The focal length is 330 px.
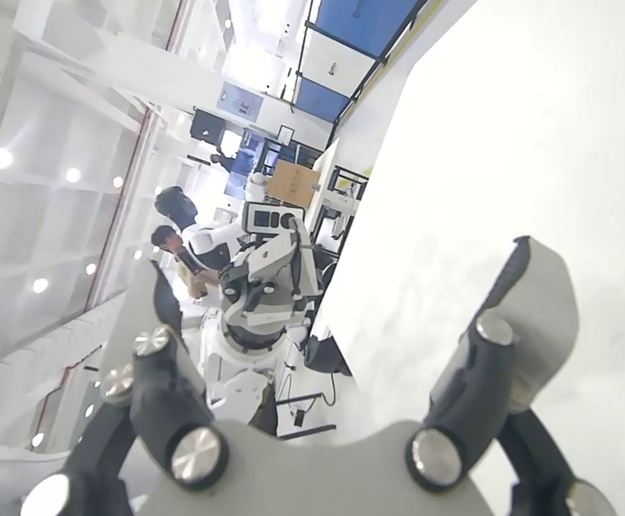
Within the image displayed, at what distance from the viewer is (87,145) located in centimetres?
403.0

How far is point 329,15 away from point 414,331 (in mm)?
3741

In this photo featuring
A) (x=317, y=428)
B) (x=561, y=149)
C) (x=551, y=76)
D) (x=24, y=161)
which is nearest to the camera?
(x=561, y=149)

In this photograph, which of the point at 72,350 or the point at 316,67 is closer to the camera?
the point at 316,67

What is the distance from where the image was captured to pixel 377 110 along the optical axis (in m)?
3.069

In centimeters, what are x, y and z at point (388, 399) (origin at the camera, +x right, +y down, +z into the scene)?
(8.6, 15.3, 34.5)

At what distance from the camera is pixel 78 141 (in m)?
3.878

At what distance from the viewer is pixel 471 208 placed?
30.2cm

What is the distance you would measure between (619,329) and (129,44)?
4609 mm

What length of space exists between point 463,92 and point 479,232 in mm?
225

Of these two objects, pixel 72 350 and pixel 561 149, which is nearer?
pixel 561 149

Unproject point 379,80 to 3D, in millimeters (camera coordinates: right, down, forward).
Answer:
(771, -1975, 3324)

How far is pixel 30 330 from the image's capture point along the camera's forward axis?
4163mm

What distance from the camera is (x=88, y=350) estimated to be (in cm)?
499.1

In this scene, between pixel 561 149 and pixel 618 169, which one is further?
pixel 561 149

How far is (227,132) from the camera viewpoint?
5152 mm

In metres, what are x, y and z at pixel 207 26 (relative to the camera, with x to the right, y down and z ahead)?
(-1.628, -3.664, 4.801)

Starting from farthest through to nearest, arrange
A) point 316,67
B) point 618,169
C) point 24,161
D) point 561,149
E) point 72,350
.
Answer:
1. point 72,350
2. point 316,67
3. point 24,161
4. point 561,149
5. point 618,169

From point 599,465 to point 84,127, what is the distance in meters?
5.082

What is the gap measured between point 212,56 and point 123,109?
1717 mm

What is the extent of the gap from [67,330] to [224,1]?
5.409m

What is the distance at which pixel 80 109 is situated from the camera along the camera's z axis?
374.5 centimetres

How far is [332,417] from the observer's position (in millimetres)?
2289
